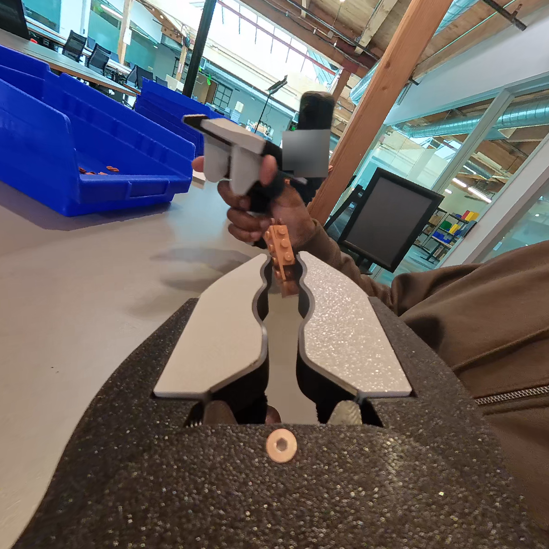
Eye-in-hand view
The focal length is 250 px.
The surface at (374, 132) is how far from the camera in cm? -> about 159 cm
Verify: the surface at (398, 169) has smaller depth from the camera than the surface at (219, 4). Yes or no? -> yes
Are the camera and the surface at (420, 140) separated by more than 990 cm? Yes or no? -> no
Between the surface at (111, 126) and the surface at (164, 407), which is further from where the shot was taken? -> the surface at (111, 126)
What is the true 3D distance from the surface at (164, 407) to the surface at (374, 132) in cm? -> about 193 cm
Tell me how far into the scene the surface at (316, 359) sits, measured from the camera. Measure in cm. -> about 7 cm
